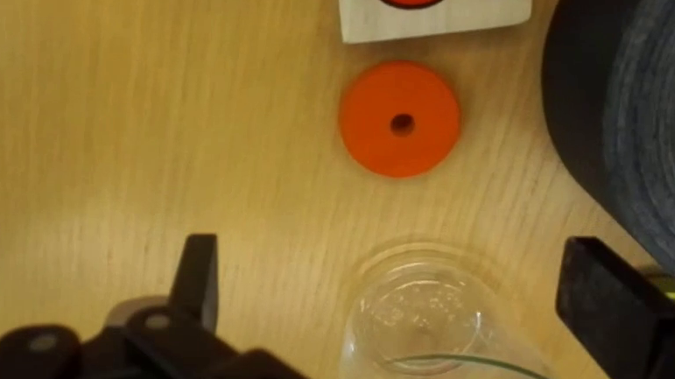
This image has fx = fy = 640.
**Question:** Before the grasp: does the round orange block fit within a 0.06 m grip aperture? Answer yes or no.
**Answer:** yes

